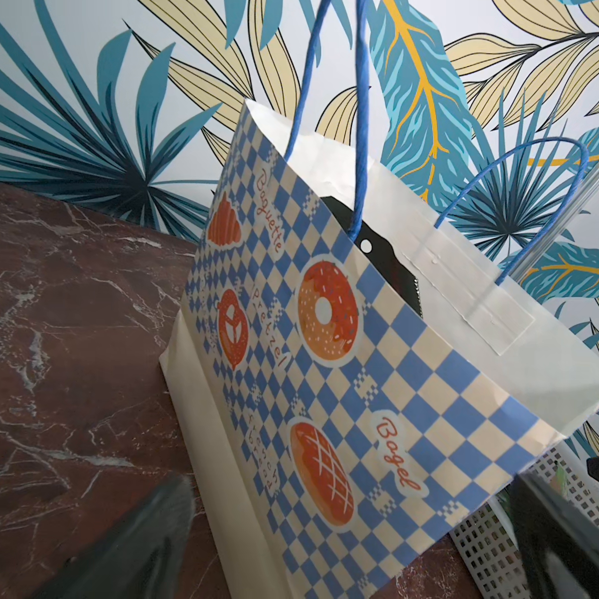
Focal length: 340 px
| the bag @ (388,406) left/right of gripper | Right. |
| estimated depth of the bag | 14 centimetres. |
